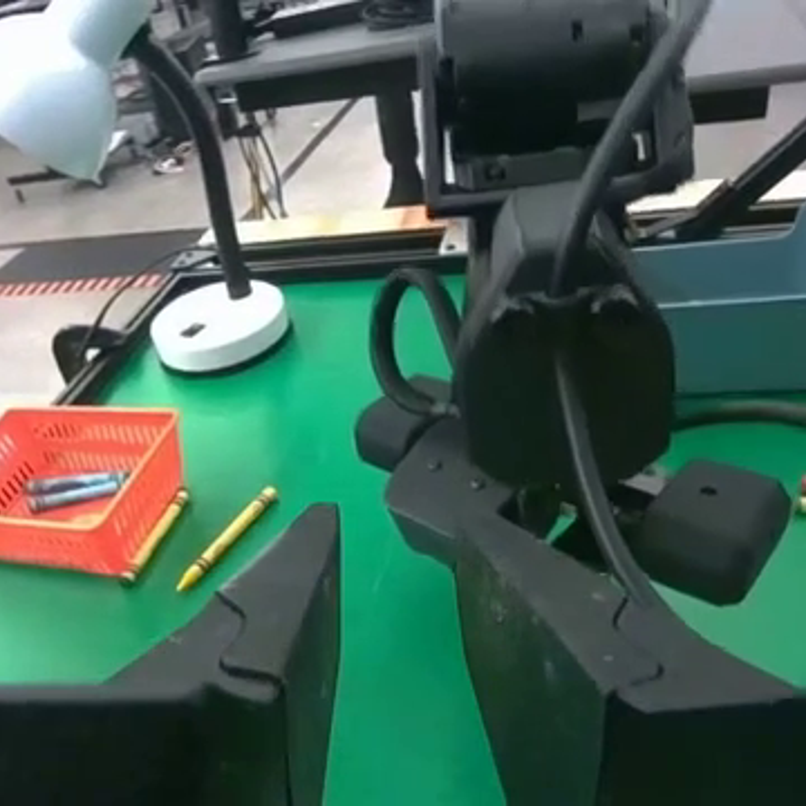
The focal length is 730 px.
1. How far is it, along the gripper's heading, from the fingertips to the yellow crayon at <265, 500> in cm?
32.8
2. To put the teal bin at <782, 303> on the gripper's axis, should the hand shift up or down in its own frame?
down
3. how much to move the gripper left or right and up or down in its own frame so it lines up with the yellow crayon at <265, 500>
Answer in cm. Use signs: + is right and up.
(-5.6, -16.2)
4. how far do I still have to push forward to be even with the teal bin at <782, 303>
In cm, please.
31.9
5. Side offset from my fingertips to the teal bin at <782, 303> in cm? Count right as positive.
25.0
